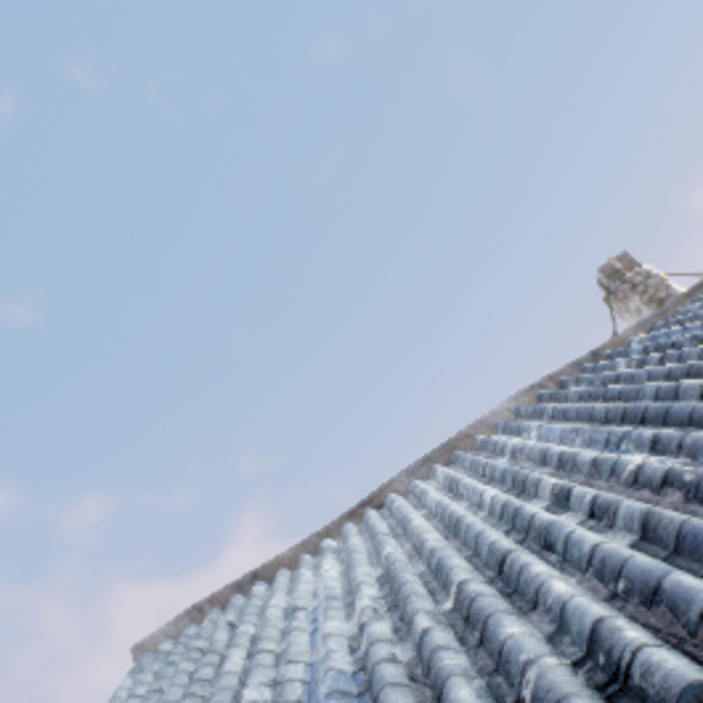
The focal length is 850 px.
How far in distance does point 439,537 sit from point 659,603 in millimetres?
2057

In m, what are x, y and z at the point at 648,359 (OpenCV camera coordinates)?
(1.70, 0.08, 4.84)

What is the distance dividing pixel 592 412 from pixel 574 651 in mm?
2504

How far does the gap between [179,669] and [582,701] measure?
330 centimetres

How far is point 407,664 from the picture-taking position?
2600mm

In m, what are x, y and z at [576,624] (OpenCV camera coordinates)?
(0.56, 0.69, 2.03)

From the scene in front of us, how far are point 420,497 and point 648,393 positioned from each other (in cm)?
171

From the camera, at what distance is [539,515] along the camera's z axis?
3073mm

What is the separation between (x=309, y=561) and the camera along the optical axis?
5.64 meters

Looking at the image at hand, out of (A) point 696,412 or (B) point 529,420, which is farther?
(B) point 529,420

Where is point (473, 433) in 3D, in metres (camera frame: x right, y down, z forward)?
(0.89, 0.63, 6.07)

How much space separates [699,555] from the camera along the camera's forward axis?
2.06 meters

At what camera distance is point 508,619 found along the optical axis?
2.31 metres

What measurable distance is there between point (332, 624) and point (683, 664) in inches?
83.2

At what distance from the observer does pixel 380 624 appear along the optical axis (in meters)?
3.06

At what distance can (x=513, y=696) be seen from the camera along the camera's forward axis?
6.39 feet

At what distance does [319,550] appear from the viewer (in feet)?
19.3

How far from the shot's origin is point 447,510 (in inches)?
165

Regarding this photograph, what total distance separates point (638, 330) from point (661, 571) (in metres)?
4.45
